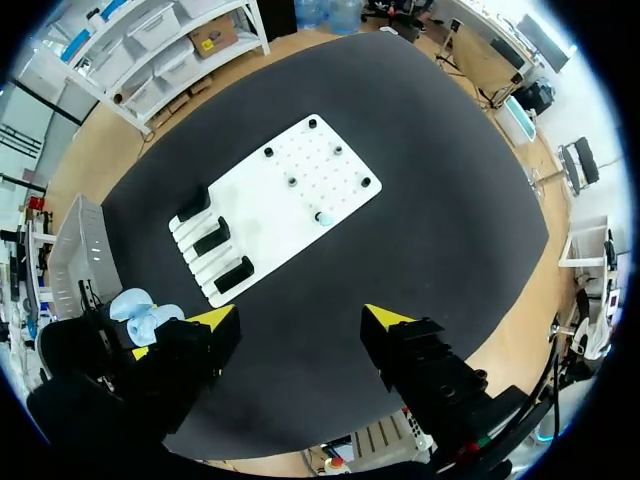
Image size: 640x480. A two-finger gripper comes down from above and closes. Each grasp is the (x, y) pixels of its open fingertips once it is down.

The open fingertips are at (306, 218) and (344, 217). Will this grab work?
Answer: Yes

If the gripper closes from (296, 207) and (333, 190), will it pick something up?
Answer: No

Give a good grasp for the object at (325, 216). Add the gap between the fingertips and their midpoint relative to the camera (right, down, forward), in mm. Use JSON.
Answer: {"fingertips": [[309, 219], [341, 224]], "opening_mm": 41, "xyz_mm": [23, -15, 268]}

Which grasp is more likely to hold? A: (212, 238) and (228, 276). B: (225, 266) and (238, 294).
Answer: B

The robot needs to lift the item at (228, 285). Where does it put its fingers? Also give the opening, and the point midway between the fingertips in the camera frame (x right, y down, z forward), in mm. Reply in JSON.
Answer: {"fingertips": [[231, 261], [248, 288]], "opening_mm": 42, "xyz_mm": [-90, 54, 267]}

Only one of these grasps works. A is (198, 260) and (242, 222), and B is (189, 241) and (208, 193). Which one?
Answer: A

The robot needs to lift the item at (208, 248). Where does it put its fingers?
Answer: [[210, 226], [224, 251]]

